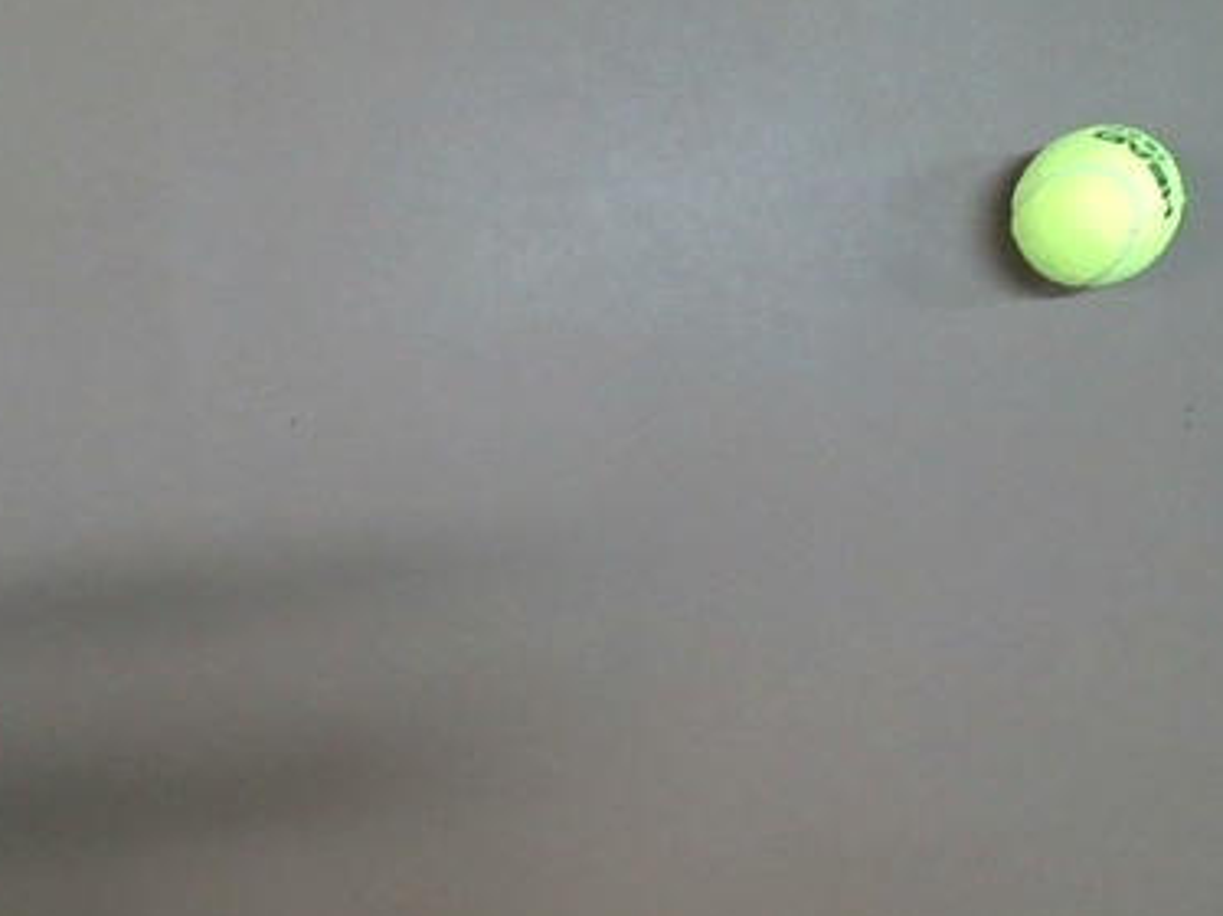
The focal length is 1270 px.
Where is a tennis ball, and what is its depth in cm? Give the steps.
Pixel: (1097, 201)
Edges: (1063, 139), (1131, 274)
Span in the image = sqrt((1131 - 1063)**2 + (274 - 139)**2) = 151 px
True span ~ 6.3 cm
Depth = focal length * true span / span in the image = 1270 * 6.3 / 151 = 53.0 cm
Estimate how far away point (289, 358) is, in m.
0.595
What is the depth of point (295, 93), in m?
0.571
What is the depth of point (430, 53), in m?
0.566
